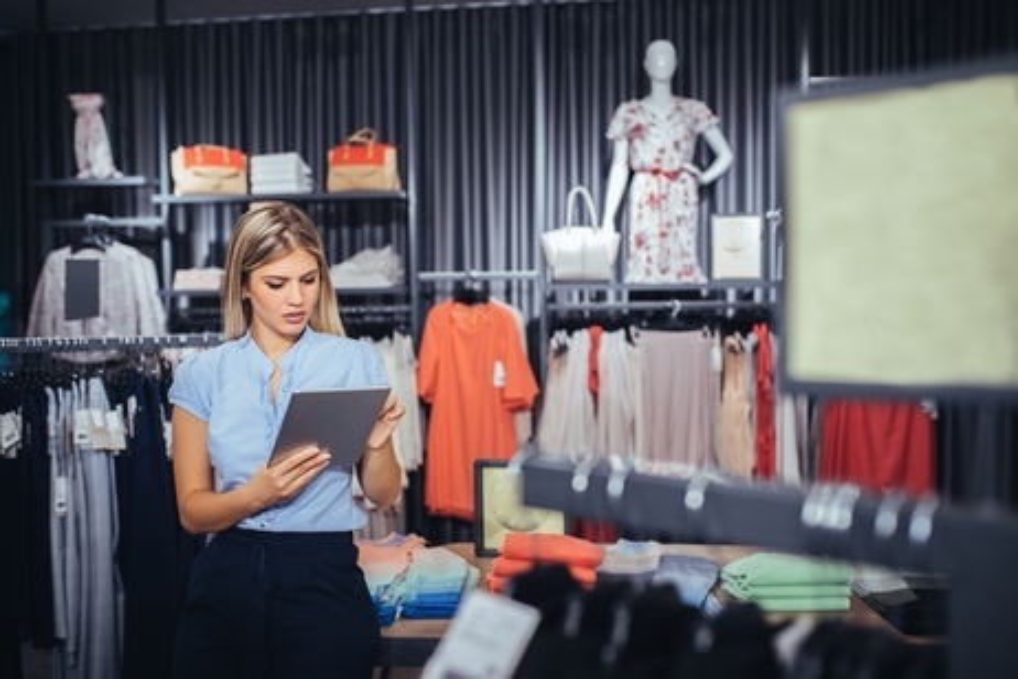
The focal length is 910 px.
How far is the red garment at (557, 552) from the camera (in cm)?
204.9
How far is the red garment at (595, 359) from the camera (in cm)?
404.7
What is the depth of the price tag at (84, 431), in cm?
299.6
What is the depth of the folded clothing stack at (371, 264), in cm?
441.0
